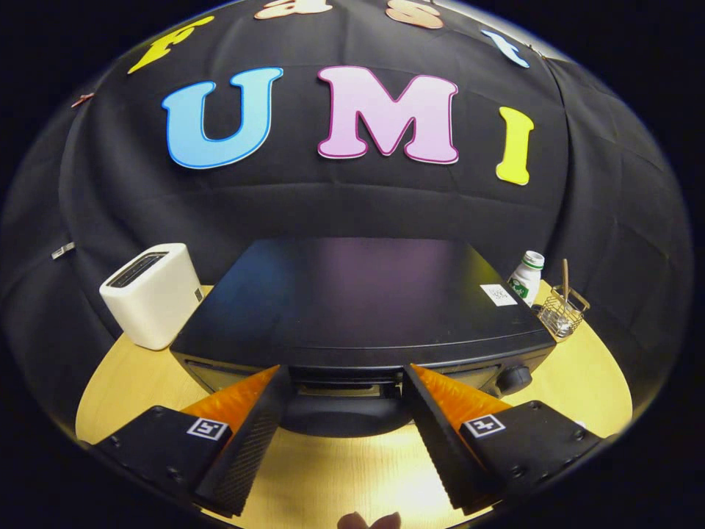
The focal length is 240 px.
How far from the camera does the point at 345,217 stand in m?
0.593

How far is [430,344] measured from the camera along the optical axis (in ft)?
0.510

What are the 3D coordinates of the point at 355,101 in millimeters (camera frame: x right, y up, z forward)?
(9, 442, 444)

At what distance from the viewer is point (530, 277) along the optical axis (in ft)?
1.047

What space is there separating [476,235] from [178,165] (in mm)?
868

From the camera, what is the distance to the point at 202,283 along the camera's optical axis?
2.034 feet

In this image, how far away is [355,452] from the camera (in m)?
0.201

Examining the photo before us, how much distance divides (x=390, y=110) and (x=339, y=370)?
60.9cm

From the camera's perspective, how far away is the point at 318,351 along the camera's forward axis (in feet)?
0.488

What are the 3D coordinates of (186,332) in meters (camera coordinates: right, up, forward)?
(-0.135, -0.061, 0.153)

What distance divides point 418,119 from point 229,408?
2.203 feet

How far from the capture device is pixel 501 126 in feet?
1.631

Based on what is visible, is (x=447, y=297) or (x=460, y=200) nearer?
(x=447, y=297)

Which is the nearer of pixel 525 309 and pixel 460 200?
pixel 525 309

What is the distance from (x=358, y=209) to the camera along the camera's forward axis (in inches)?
23.04

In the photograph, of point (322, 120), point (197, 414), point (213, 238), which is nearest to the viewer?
point (197, 414)

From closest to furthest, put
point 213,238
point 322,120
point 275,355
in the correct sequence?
point 275,355 → point 322,120 → point 213,238

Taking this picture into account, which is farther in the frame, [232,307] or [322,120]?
[322,120]

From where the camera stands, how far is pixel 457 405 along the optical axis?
8.7 cm

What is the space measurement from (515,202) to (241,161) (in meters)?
0.802

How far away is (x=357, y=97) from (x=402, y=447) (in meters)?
0.748

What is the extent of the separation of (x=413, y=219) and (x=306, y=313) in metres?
0.508

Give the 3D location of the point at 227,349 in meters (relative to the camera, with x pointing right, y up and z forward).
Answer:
(-0.089, -0.068, 0.144)
